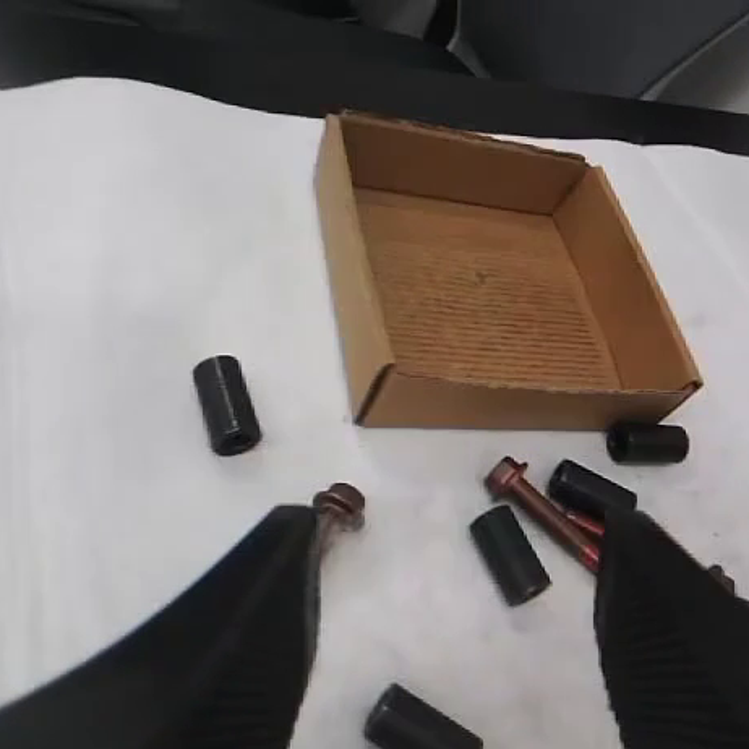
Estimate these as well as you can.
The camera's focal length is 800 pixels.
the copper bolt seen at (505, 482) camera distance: 0.32 m.
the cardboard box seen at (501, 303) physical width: 0.16 m.
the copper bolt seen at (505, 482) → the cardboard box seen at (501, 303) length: 0.11 m.
